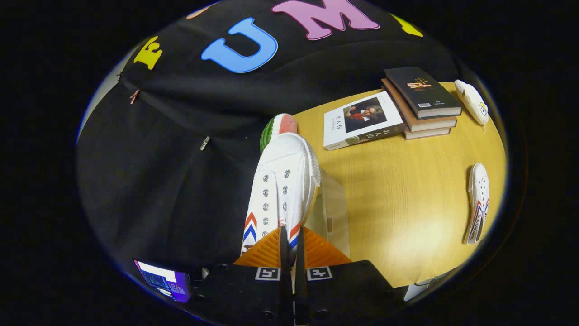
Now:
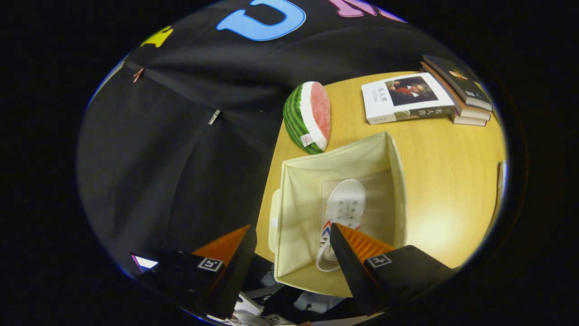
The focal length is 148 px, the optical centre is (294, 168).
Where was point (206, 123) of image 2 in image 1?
[198, 149]
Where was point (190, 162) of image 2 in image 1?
[185, 183]
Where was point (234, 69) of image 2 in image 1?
[220, 100]
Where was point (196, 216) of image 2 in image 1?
[192, 230]
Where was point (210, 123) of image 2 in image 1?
[201, 149]
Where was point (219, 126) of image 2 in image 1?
[209, 152]
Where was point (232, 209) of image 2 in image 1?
[223, 225]
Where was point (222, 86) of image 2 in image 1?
[210, 115]
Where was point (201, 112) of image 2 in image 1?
[192, 138]
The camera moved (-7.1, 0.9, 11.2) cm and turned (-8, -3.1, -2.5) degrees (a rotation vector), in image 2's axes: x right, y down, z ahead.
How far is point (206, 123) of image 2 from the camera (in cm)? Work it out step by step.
Same point in image 1: (198, 149)
Lens distortion: too large to triangulate
Depth by eye ≈ 75.5 cm
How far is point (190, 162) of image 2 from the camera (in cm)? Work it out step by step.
Same point in image 1: (185, 183)
Lens distortion: too large to triangulate
Depth by eye ≈ 69.1 cm
